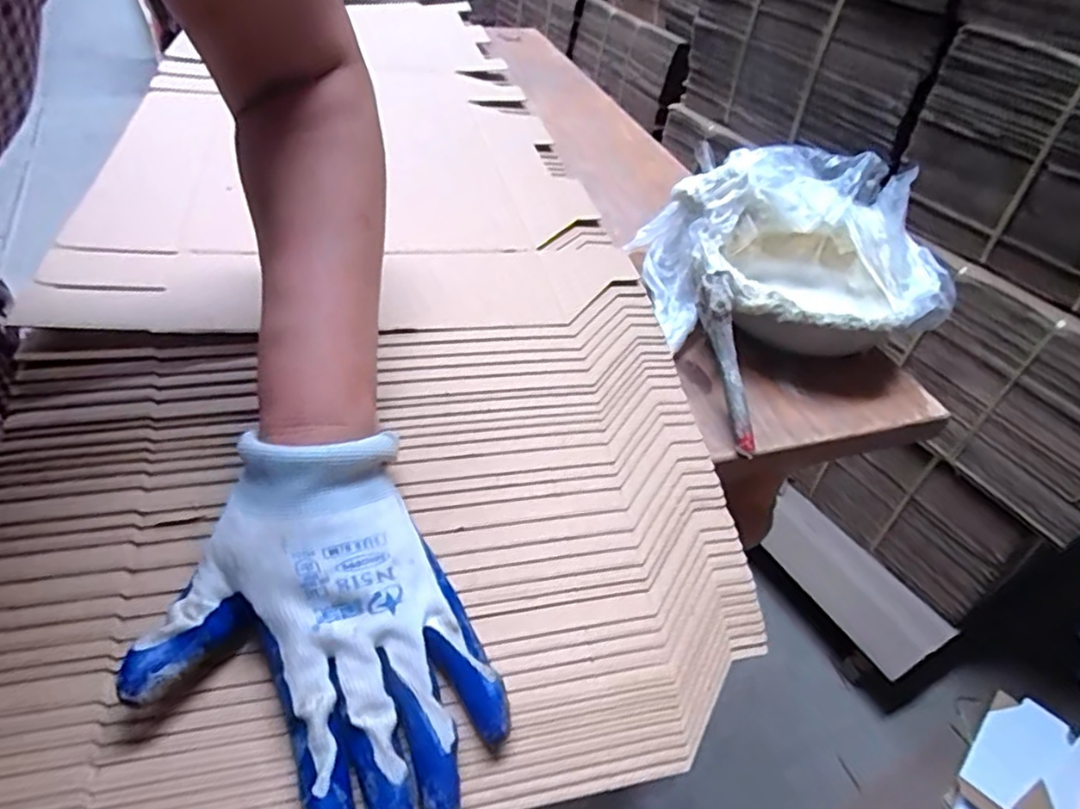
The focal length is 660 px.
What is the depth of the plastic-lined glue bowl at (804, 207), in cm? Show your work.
Edges: (641, 273), (933, 254)
Real size ≈ 26.5 cm
Size in the image = √((933 - 641)² + (273 - 254)²) = 293 px
Distance from the camera = focal length × real size / size in the image = 660 × 26.5 / 293 = 59.7 cm
